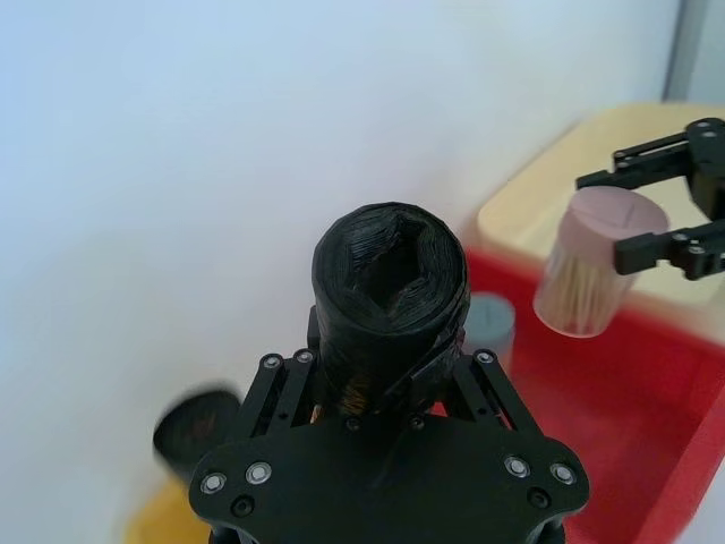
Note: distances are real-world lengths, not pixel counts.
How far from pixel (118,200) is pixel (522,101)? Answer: 426 mm
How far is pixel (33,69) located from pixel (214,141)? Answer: 87 mm
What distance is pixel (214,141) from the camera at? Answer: 254 mm
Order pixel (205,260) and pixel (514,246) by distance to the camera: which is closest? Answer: pixel (205,260)
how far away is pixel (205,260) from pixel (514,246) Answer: 274 mm
